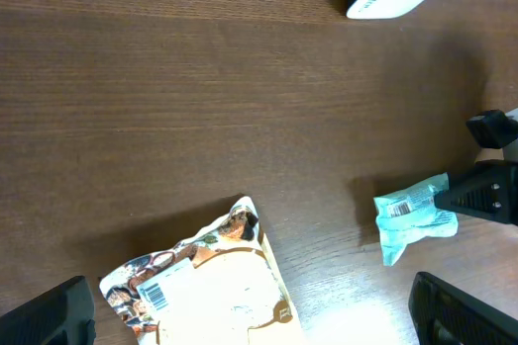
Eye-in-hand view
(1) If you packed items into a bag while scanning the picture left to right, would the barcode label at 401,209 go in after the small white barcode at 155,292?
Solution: yes
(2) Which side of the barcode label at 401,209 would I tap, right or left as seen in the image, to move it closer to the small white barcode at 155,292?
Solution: right
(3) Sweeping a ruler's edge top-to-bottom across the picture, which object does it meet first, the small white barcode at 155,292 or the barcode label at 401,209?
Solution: the barcode label
